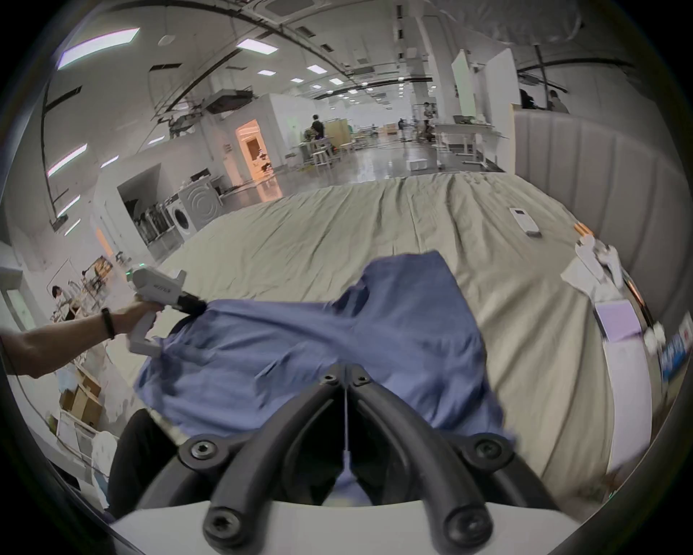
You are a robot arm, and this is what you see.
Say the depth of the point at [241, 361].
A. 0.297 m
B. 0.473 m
A. 0.297 m

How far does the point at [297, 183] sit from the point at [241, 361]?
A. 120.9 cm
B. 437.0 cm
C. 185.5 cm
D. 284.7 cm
B. 437.0 cm

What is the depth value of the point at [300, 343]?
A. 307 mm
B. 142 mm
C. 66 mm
A. 307 mm

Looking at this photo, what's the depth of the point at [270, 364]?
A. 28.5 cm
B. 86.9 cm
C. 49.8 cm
A. 28.5 cm

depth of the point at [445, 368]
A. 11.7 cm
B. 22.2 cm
B. 22.2 cm

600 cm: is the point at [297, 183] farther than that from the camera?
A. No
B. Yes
A. No

